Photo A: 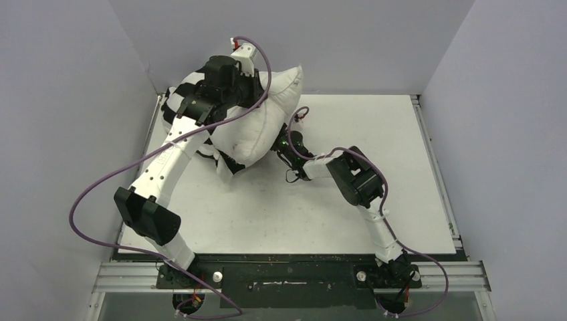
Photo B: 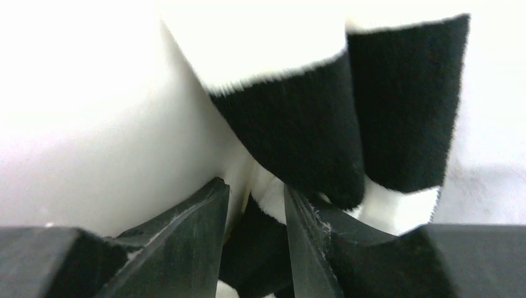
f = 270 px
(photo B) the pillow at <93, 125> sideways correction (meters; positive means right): -0.05
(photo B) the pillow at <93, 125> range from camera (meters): 0.08
